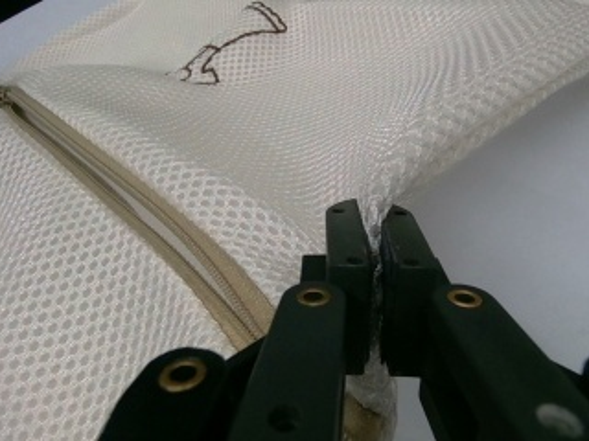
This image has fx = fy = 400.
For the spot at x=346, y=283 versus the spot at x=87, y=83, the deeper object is the spot at x=87, y=83.
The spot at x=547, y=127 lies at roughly 7.2 inches from the camera.
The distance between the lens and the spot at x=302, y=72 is 9.1 inches.
